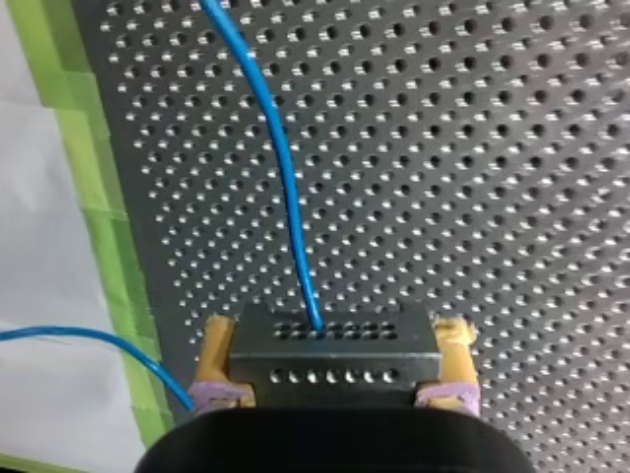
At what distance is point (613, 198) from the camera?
356mm

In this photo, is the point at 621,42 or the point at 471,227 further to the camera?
the point at 471,227

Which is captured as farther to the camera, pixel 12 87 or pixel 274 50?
pixel 12 87

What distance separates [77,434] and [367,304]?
1.292ft

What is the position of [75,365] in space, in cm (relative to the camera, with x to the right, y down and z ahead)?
(-23.6, 12.8, 59.0)

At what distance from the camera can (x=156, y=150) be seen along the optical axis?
0.43m

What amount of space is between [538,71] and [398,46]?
0.264ft

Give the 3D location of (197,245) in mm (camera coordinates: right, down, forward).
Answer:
(-91, 7, 465)

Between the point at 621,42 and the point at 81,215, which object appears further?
the point at 81,215

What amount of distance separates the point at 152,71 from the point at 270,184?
10.8 centimetres

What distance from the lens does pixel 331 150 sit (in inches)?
15.51

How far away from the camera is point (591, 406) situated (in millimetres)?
436

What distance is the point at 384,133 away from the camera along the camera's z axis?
37.7 centimetres

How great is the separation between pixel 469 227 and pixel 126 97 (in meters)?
0.25

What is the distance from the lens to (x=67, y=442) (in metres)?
0.66

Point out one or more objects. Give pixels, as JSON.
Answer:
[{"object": "blue cable", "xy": [290, 198]}]

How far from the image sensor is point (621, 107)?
331 millimetres

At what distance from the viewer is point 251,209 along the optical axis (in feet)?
1.43
